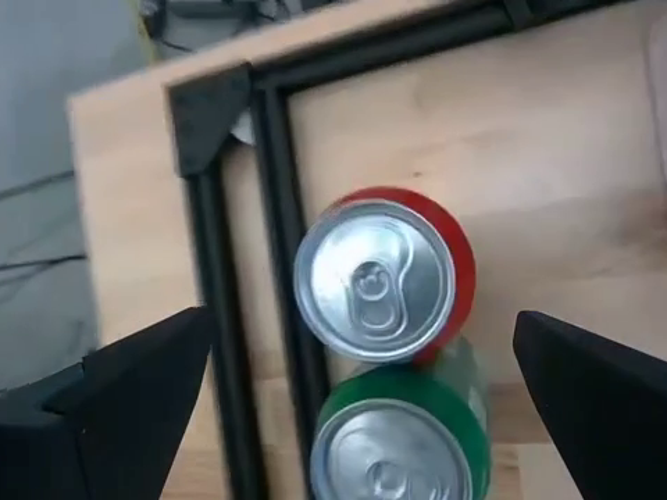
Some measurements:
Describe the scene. A wrist camera looks down at a light wooden tabletop with black rails fixed along its edges. Two drink cans, one red and one green, stand close together between two dark gripper fingers. Beyond the table's edge there is a grey area with some dark cables.
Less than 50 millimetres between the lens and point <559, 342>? No.
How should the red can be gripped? Gently by its sides, without denting it.
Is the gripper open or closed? The gripper is open, with its fingers spread wide apart.
